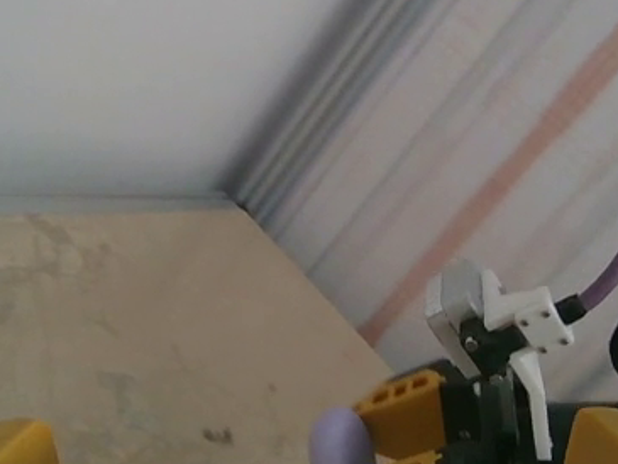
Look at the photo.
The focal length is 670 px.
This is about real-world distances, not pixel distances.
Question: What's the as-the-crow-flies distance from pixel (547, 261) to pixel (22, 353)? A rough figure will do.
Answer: In the real scene, pixel (547, 261) and pixel (22, 353) are separated by 58 centimeters, point to point.

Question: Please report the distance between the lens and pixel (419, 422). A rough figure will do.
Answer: The depth of pixel (419, 422) is 36 centimeters.

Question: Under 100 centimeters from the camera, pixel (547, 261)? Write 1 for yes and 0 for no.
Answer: 1

